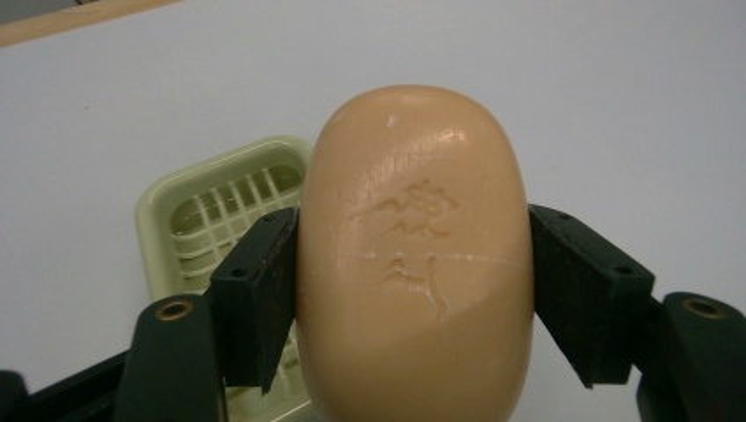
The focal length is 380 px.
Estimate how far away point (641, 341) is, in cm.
6.7
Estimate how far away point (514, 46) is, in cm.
26.7
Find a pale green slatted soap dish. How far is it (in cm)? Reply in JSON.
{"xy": [201, 206], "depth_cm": 18.2}
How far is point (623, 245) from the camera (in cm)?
18.9
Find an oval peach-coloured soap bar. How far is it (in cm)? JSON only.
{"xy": [416, 292], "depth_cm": 7.4}
